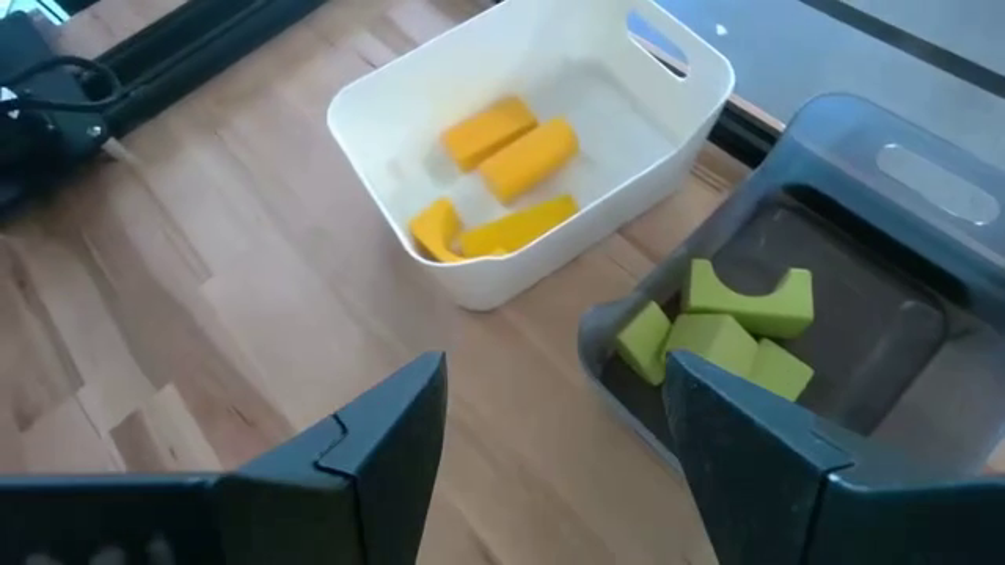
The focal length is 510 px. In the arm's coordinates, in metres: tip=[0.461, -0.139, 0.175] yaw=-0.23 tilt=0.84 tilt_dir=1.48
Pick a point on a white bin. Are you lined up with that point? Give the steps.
White bin: pixel (691, 94)
Spot straight below the gripper: (582, 473)
Gap right in the image ≈ 0.076 m
Gap up in the image ≈ 0.203 m
Image right, in the arm's axes = (cos(yaw), sin(yaw)) = (cos(-0.23), sin(-0.23)) = (0.974, -0.228)
Image up, in the arm's axes = (-sin(yaw), cos(yaw)) = (0.228, 0.974)
Move = gap right × image right + gap up × image up = 0.076 × (0.974, -0.228) + 0.203 × (0.228, 0.974) = (0.120, 0.180) m
Target = tip + move = (0.461, -0.139) + (0.120, 0.180) = (0.581, 0.041) m
Length of the move = √(0.120² + 0.180²) = 0.216 m
Lined up (within 0.02 m)? 0.216 ≥ 0.02, so no
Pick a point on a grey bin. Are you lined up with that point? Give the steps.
Grey bin: pixel (880, 174)
Spot straight below the gripper: (582, 473)
Gap right in the image ≈ 0.163 m
Gap up in the image ≈ 0.140 m
Image right, in the arm's axes = (cos(yaw), sin(yaw)) = (cos(-0.23), sin(-0.23)) = (0.974, -0.228)
Image up, in the arm's axes = (-sin(yaw), cos(yaw)) = (0.228, 0.974)
Move = gap right × image right + gap up × image up = 0.163 × (0.974, -0.228) + 0.140 × (0.228, 0.974) = (0.191, 0.099) m
Target = tip + move = (0.461, -0.139) + (0.191, 0.099) = (0.652, -0.040) m
Length of the move = √(0.191² + 0.099²) = 0.215 m
Lined up (within 0.02 m)? 0.215 ≥ 0.02, so no
